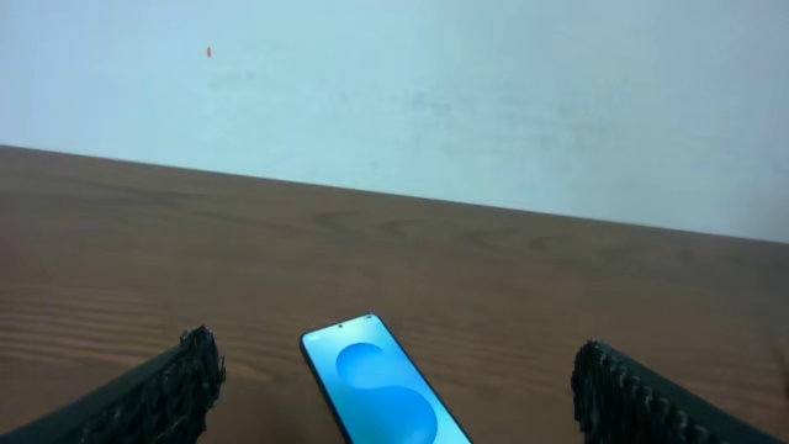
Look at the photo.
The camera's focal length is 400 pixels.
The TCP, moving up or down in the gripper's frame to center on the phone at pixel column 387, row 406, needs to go 17.4 centimetres down.
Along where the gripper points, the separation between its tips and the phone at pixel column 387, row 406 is 12.9 centimetres.
